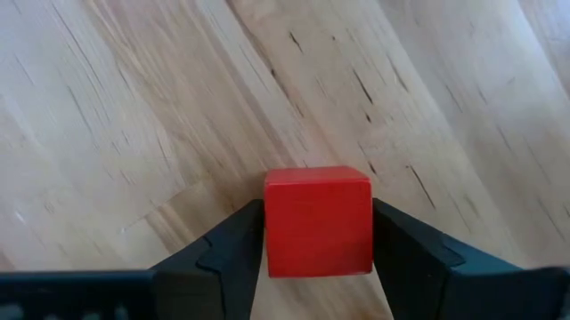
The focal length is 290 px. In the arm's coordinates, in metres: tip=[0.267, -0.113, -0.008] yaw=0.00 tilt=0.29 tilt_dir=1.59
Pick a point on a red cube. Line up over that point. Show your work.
Red cube: pixel (318, 220)
Where the gripper would land: (318, 210)
Offset right in the image ≈ -0.002 m
Offset up in the image ≈ 0.002 m
Image right, in the arm's axes = (cos(yaw), sin(yaw)) = (cos(0.00), sin(0.00)) = (1.000, 0.000)
Image up, in the arm's axes = (-sin(yaw), cos(yaw)) = (0.000, 1.000)
Move = offset right × image right + offset up × image up = -0.002 × (1.000, 0.000) + 0.002 × (0.000, 1.000) = (-0.002, 0.002) m
Goal = tip + move = (0.267, -0.113) + (-0.002, 0.002) = (0.265, -0.111) m
Length of the move = √((-0.002)² + 0.002²) = 0.003 m
Lined up before the move (within 0.02 m)? 0.003 < 0.02, so yes
